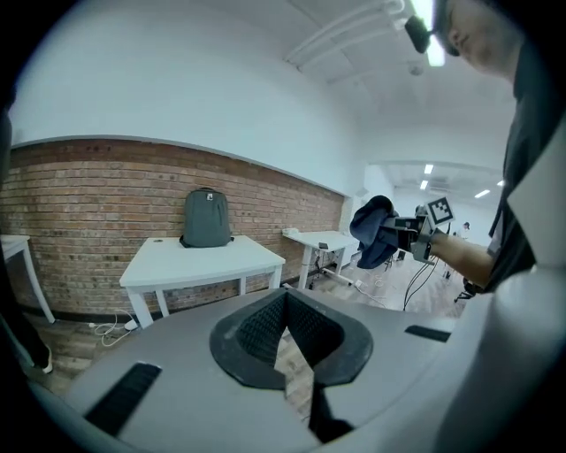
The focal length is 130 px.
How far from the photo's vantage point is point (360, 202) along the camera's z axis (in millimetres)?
2410

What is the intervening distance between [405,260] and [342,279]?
3.030 m

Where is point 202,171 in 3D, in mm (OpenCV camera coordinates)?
(-624, -407, 881)

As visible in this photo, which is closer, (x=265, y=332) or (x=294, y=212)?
(x=265, y=332)

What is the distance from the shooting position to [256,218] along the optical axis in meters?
1.267

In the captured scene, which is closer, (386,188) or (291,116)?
(291,116)

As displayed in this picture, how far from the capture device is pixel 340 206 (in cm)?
225.8

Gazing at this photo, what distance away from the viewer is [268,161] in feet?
3.529

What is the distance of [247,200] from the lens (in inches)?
45.98

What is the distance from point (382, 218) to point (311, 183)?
147.8 cm

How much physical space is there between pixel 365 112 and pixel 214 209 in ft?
9.973

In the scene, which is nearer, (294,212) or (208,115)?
(208,115)

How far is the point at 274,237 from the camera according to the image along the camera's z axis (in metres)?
1.445

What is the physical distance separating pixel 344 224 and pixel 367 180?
2.974ft

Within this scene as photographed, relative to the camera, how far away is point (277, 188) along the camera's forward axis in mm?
1352

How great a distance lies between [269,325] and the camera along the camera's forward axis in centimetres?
8.1

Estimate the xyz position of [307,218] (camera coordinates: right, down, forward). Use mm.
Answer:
(306, -75, 1737)
